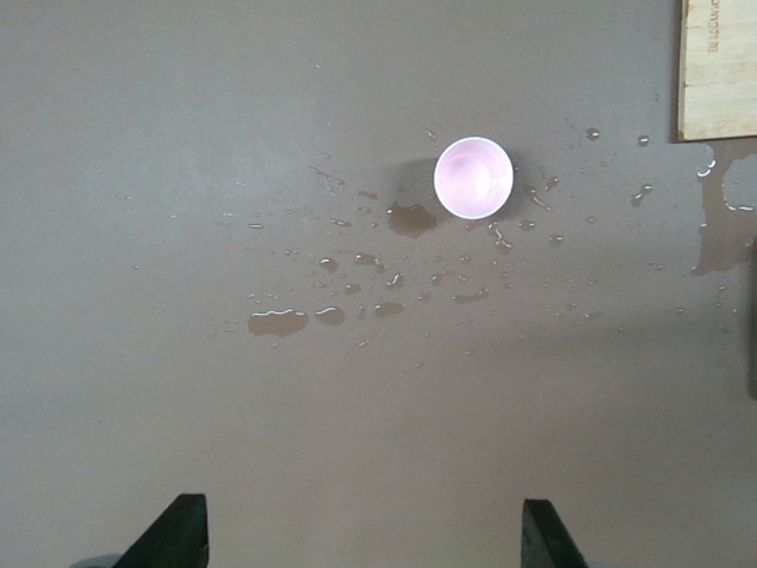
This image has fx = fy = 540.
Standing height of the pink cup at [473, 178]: 4.6 cm
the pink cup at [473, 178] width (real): 8.2 cm
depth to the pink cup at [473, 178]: 58.5 cm
